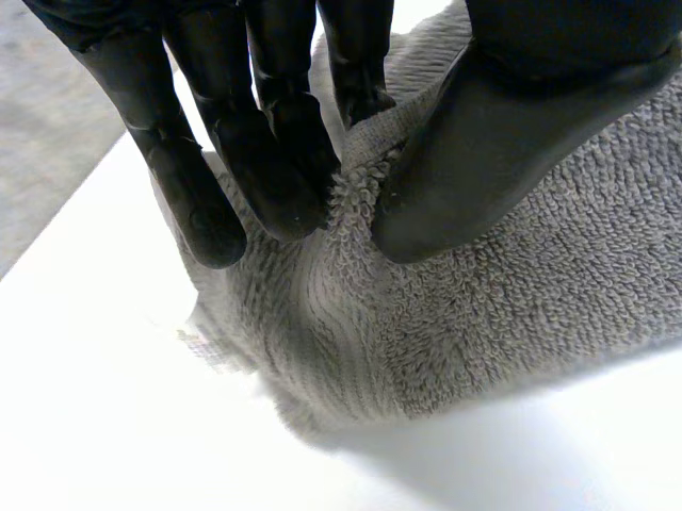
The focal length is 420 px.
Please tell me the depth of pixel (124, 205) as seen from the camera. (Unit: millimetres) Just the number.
457
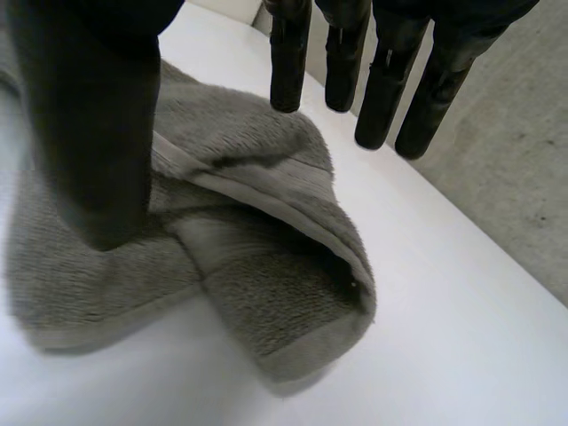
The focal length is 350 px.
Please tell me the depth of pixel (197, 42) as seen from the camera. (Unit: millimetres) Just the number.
597
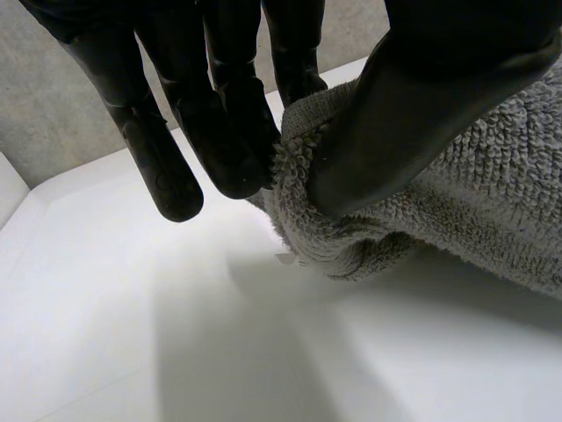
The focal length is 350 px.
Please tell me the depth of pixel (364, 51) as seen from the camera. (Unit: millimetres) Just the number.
727
